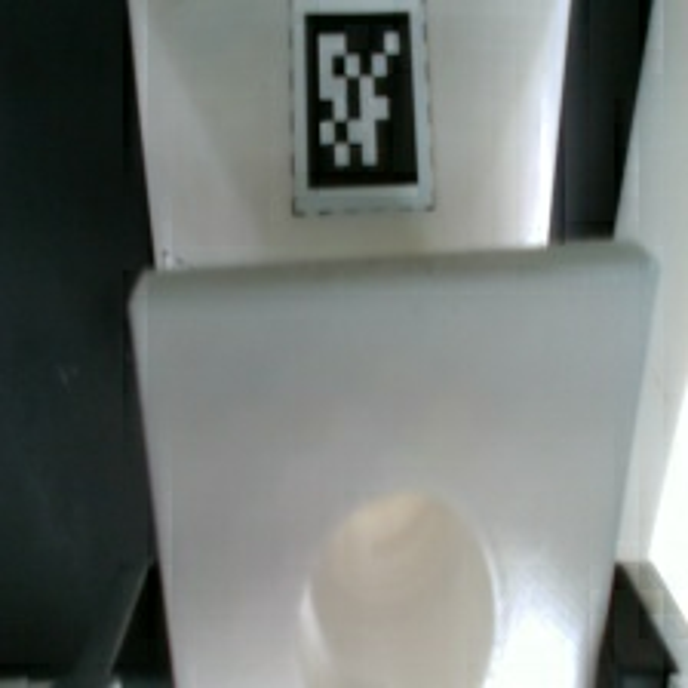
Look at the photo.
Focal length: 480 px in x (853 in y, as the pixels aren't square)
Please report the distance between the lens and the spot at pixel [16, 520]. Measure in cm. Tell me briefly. 12.5 centimeters.
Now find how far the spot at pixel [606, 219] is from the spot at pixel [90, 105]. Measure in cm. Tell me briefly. 12.0 centimeters or so.
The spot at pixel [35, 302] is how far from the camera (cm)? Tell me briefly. About 11.3 centimeters.
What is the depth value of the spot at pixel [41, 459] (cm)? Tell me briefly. The spot at pixel [41, 459] sits about 12.2 centimeters away.
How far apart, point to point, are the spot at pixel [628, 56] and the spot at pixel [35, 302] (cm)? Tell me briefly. Straight line: 14.0 centimeters.
